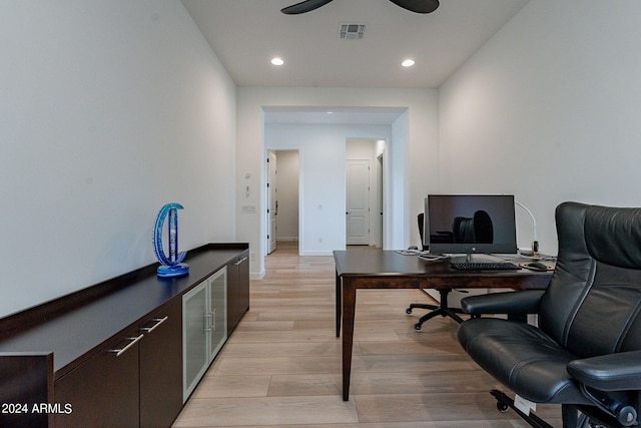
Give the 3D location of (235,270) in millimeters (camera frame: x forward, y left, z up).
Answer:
(2504, 763, -506)

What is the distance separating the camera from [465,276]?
1.64 m

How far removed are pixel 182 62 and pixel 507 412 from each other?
3400mm

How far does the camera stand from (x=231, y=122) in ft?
12.3

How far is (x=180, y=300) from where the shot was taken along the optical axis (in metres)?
1.46

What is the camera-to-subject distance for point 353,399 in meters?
1.66

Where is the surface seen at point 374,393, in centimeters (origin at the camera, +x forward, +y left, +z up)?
(171, -33, -111)

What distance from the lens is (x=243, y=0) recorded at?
2338 mm

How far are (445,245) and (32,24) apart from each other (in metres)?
2.41

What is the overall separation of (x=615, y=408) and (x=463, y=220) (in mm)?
1200

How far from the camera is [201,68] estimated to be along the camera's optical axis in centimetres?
280

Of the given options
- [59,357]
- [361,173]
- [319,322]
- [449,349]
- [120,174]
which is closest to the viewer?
[59,357]

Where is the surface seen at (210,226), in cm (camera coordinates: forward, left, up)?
(303, 120, -13)

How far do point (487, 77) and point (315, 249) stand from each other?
436 centimetres

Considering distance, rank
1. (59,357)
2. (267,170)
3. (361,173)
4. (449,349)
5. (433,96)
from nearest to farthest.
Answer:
1. (59,357)
2. (449,349)
3. (433,96)
4. (267,170)
5. (361,173)

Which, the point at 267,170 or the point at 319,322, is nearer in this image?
the point at 319,322

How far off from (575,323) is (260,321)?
237cm

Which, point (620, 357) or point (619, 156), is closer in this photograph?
point (620, 357)

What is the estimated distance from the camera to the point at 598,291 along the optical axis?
136cm

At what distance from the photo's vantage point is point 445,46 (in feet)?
9.91

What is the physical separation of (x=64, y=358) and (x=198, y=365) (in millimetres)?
1059

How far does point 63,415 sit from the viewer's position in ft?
2.55

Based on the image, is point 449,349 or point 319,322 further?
point 319,322
